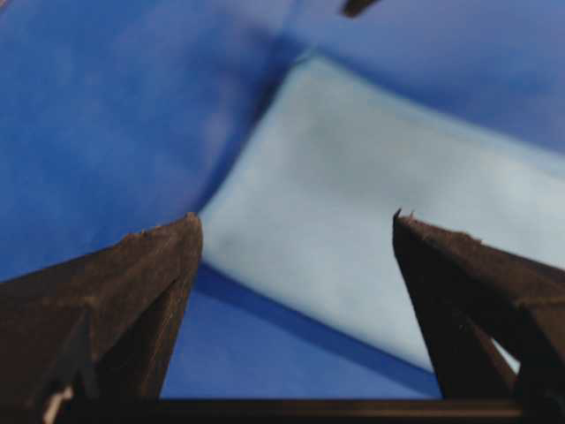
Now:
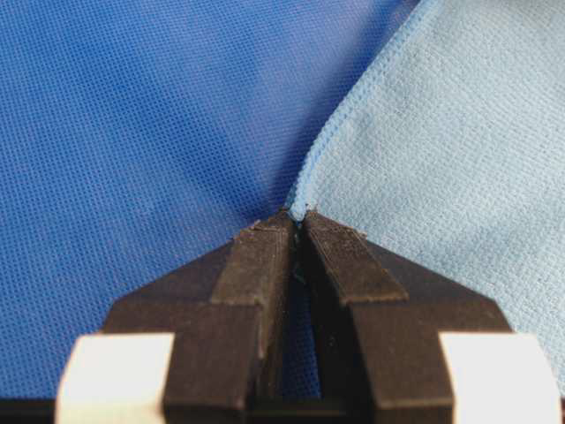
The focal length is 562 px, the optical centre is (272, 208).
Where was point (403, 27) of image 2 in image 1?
[245, 147]
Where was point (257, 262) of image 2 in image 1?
on the gripper
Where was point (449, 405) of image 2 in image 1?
on the gripper
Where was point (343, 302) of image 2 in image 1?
on the gripper
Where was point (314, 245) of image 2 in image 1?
on the gripper
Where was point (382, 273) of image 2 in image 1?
on the gripper
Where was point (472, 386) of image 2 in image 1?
on the gripper
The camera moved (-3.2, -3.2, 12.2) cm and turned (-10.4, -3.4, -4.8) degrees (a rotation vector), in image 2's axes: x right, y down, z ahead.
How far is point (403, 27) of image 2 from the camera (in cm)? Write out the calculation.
Match in image 1: (245, 147)
Lens distortion: small
With the camera's turn undone = (245, 147) rotated by (10.4, 3.4, 4.8) degrees = (288, 40)
Disparity in x = 288 - 403 = -115 px
Pixels from centre = 288 - 272 = 16 px
Depth = (focal length * move right - pixels from centre * move ahead) / disparity = (562 * (-3.2) - 16 * 12.2) / (-115) = (-1798.4 - 195.2) / (-115) = -1993.6 / (-115) = 17.3 cm
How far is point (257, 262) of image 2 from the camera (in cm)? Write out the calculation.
Match in image 1: it moves with the camera, so can't triangulate
Depth ~ 11.2 cm
